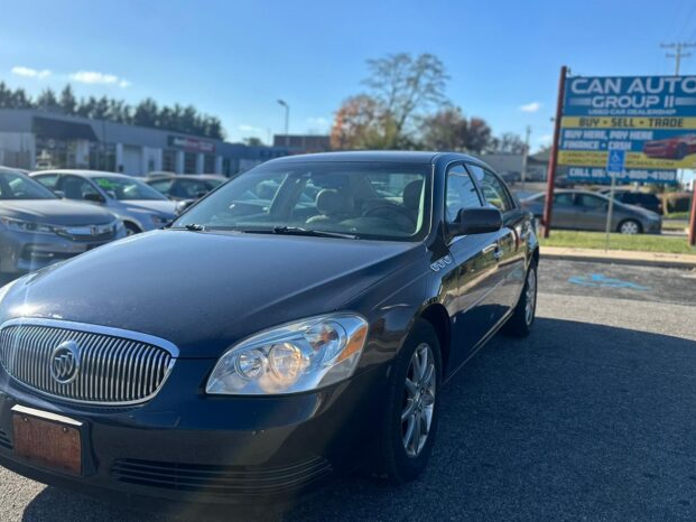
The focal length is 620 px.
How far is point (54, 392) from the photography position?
2324 mm

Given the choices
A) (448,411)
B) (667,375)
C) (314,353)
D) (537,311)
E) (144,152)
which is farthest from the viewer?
(144,152)

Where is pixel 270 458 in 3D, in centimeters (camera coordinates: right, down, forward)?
(-27, 69, 216)

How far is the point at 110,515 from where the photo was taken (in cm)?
260

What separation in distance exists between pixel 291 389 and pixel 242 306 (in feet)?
1.32

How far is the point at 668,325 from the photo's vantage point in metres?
6.77

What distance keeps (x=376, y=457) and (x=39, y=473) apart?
1323 millimetres

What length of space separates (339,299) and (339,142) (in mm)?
69637

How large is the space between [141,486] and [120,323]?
23.6 inches

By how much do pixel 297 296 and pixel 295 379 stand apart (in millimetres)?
379

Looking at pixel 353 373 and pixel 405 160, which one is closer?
pixel 353 373

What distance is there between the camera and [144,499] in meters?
2.19

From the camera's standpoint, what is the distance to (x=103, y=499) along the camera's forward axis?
224cm

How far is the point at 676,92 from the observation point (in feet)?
46.5

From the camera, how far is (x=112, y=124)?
46.6 meters

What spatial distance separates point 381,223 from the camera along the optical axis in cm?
360

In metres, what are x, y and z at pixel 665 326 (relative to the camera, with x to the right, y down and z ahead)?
(3.34, 0.69, 6.72)

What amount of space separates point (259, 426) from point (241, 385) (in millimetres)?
160

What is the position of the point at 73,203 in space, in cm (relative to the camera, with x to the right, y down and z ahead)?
(-395, -83, 883)

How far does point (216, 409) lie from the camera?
84.8 inches

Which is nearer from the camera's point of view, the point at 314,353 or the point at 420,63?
the point at 314,353

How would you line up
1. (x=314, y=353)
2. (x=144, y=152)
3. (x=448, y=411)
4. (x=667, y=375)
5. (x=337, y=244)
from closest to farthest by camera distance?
1. (x=314, y=353)
2. (x=337, y=244)
3. (x=448, y=411)
4. (x=667, y=375)
5. (x=144, y=152)
